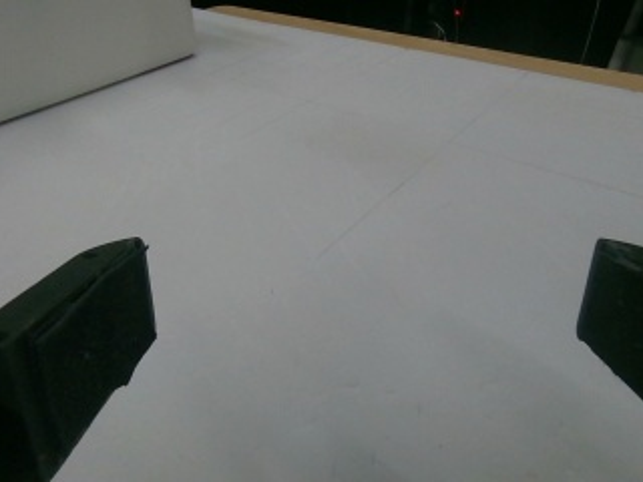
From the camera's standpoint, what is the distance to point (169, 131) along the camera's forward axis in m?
0.31

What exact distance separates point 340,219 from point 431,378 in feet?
0.32

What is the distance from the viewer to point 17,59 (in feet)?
1.06

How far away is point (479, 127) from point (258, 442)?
0.809 feet

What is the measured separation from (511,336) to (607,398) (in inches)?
1.42

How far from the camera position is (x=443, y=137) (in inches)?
11.30

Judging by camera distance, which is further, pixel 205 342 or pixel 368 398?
pixel 205 342

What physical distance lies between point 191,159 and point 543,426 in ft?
0.78

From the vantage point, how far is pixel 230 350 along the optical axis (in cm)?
16.9

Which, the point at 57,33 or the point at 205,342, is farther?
the point at 57,33

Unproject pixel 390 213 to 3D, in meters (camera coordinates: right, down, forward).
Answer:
(0.036, -0.014, 0.228)

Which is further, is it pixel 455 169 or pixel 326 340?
pixel 455 169

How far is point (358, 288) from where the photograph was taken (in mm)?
189

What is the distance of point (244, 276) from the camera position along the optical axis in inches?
7.81

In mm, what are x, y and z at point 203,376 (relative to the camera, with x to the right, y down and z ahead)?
(-43, 50, 160)

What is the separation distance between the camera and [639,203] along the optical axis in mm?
224

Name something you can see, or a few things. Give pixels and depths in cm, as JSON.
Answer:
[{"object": "white container", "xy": [35, 61], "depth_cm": 33.1}]

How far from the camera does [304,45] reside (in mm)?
451
